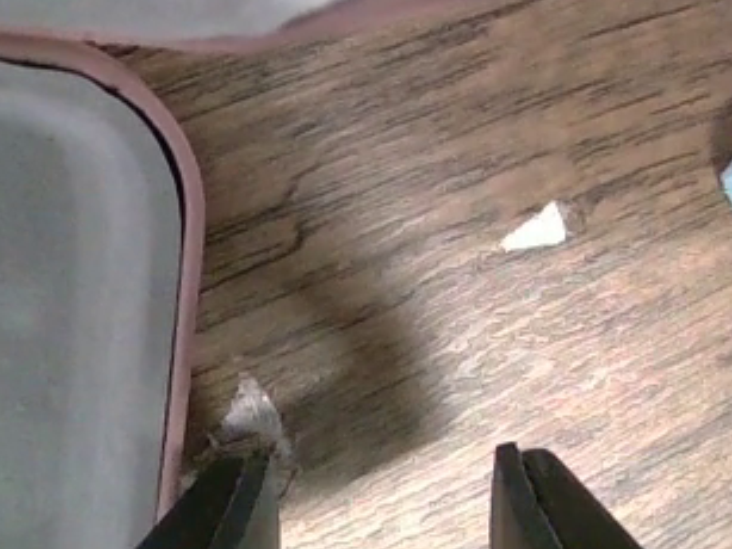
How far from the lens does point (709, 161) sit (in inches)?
4.31

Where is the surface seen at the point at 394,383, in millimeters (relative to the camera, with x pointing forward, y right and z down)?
(107, 3, 12)

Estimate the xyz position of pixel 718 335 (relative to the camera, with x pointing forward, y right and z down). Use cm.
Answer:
(11.7, 4.4, 0.7)

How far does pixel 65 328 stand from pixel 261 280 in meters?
0.02

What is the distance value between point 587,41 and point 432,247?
0.093ft

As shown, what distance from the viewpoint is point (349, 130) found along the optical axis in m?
0.10

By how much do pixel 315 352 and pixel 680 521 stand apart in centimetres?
5.6

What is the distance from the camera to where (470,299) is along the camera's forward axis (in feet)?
0.35

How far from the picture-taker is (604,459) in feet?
0.39

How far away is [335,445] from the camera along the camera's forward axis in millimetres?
107

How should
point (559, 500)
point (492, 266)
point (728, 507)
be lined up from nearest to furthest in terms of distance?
point (559, 500) → point (492, 266) → point (728, 507)

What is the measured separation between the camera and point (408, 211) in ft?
0.33

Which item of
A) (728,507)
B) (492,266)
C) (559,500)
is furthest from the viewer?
(728,507)

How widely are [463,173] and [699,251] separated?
3.3 centimetres

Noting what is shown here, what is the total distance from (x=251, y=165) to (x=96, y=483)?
37 mm

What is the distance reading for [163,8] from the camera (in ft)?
0.29

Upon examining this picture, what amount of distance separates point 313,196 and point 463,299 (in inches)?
0.84

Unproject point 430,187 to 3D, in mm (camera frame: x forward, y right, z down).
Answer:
(101, 7, -10)

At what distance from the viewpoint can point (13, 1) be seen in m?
0.08

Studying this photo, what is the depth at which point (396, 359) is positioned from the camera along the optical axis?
106mm

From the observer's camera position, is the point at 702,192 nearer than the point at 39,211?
No

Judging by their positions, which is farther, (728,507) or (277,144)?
(728,507)

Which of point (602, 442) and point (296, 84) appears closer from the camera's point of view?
point (296, 84)
